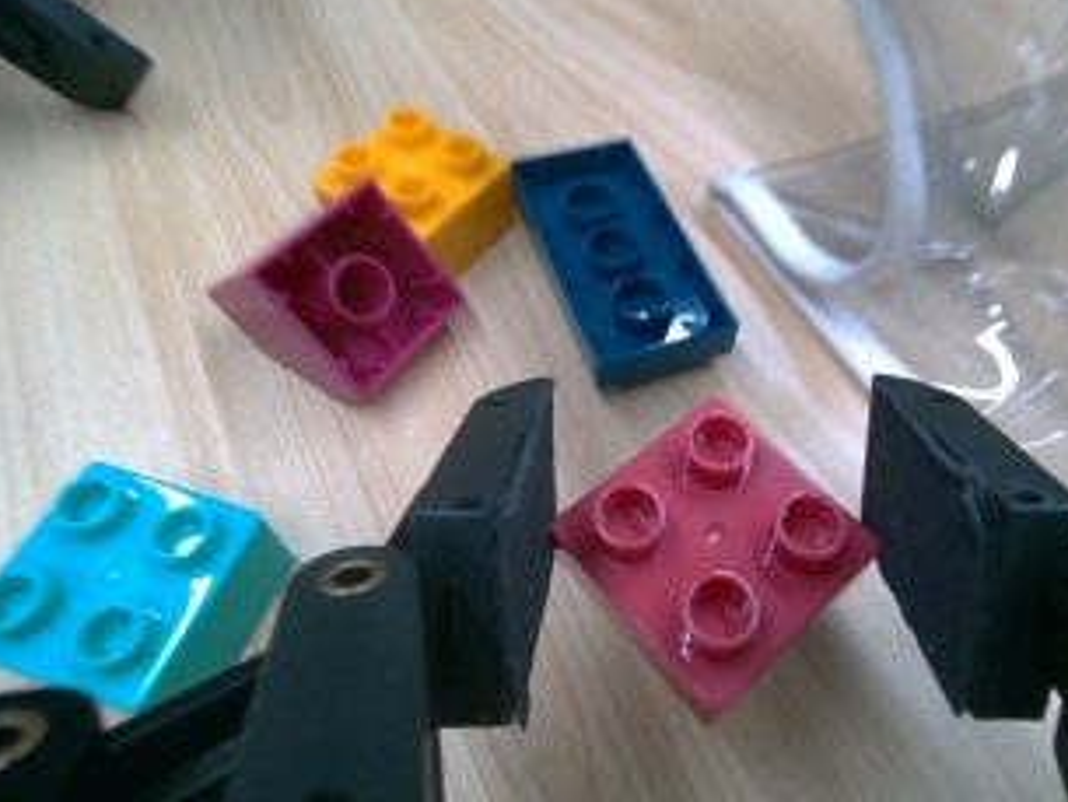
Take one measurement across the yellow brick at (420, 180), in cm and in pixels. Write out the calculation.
Actual span ≈ 3.9 cm
Edge pixels: (347, 140), (506, 228)
Apparent span = √((506 − 347)² + (228 − 140)²) = 182 px
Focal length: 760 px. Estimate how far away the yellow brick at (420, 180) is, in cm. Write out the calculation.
Distance = focal length × actual span ÷ apparent span = 760 × 3.9 ÷ 182 = 16.3 cm
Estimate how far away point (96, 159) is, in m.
0.191
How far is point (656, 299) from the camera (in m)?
0.166
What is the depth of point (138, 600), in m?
0.112
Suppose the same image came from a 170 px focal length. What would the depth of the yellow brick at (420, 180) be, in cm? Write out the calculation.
Distance = focal length × actual span ÷ apparent span = 170 × 3.9 ÷ 182 = 3.6 cm
